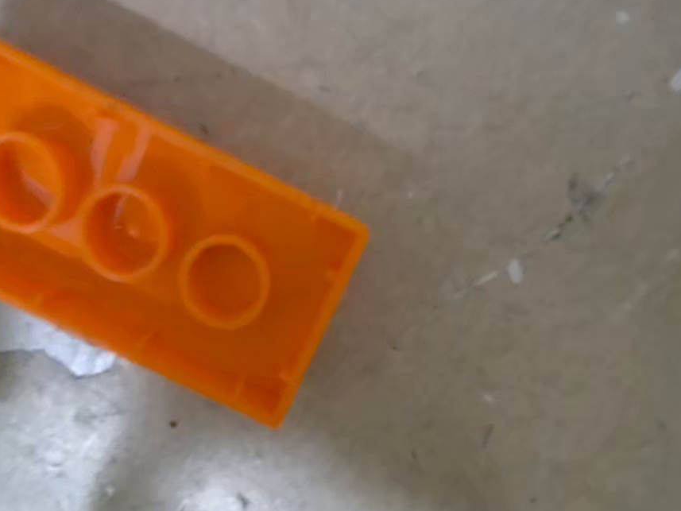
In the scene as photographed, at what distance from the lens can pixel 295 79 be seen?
0.086 m

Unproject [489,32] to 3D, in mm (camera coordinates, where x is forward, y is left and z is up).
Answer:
(87, -21, 30)

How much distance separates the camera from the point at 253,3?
8.4 centimetres

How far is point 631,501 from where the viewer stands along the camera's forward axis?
10.1 cm

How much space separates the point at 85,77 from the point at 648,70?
0.086 metres

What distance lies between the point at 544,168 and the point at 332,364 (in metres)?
0.045

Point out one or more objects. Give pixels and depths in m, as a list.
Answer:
- upturned orange brick [125,221]: 0.079 m

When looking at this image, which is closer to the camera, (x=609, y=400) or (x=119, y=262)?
(x=119, y=262)

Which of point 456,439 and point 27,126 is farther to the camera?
point 456,439

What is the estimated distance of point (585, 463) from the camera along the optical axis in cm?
9.9

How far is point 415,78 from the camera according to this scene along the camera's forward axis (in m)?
0.087

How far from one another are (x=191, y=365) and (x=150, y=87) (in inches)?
1.63

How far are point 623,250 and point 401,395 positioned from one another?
0.042 m

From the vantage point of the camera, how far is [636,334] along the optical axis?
0.096 metres

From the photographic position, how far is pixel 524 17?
0.087 meters

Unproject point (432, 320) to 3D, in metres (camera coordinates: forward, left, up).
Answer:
(0.093, -0.015, -0.011)

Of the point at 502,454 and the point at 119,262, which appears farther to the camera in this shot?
the point at 502,454

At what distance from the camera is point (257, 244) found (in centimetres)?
7.8
